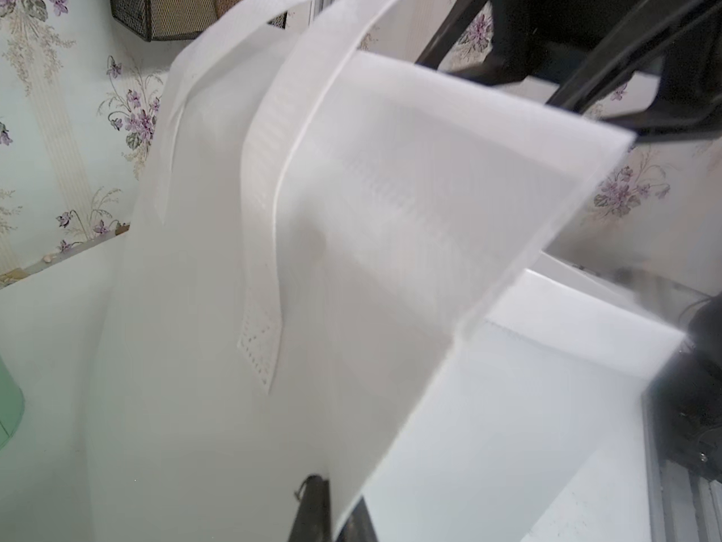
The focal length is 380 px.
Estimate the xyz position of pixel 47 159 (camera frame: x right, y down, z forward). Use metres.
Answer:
(-0.396, -0.132, 0.458)

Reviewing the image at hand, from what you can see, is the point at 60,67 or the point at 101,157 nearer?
the point at 60,67

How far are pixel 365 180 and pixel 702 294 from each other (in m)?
0.895

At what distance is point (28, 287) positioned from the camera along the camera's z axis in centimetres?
42.9

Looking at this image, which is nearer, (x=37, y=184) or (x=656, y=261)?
(x=37, y=184)

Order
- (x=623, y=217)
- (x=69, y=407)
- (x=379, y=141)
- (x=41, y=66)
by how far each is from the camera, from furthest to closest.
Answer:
(x=623, y=217)
(x=41, y=66)
(x=69, y=407)
(x=379, y=141)

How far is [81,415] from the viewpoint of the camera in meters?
0.332

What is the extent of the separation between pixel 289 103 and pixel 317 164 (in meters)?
0.021

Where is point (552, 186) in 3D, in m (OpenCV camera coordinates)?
(0.030, -0.013, 0.064)

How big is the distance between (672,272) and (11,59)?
1043 mm

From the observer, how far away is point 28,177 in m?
0.444

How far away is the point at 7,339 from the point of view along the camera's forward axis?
0.373m

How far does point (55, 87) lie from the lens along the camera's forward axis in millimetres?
441

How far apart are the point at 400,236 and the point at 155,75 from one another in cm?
63.2

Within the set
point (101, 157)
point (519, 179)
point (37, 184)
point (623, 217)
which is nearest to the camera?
point (519, 179)

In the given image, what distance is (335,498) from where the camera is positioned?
7.5 centimetres

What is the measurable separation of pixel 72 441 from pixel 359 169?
0.374 m

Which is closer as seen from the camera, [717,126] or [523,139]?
[523,139]

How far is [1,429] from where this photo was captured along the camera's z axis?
29.5 centimetres

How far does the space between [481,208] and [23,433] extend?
1.384 feet

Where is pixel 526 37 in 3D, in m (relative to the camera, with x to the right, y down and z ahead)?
(0.084, -0.112, 0.205)

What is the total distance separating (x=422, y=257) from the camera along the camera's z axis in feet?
0.229

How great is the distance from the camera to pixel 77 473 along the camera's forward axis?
29.8cm
